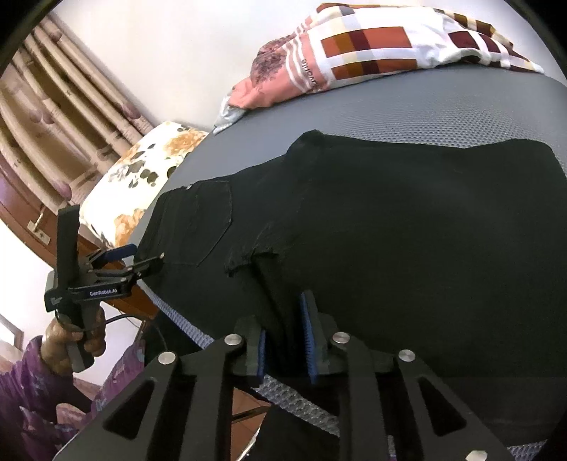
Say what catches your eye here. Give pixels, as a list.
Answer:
- pleated curtain [60, 106]

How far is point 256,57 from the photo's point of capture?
0.46 meters

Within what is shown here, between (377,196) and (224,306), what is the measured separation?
0.15 m

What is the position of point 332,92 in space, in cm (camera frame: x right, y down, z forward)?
(10.3, -30.4, 36.4)

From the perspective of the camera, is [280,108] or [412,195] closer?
[412,195]

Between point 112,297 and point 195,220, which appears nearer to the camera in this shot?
point 112,297

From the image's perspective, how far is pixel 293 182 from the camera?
0.672 ft

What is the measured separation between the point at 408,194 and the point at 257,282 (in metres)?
0.12

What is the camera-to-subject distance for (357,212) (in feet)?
0.50

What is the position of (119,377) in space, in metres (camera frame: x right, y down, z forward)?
(-0.215, 0.180, 0.186)

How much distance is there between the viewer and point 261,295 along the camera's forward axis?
0.10 metres

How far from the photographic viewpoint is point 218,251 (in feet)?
0.72

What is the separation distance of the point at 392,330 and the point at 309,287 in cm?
6.3

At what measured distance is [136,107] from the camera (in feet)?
2.83

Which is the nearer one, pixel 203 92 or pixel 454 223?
pixel 454 223

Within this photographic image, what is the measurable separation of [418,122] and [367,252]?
187mm

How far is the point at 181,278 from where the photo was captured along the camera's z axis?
0.763 ft

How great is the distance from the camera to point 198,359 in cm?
7.1
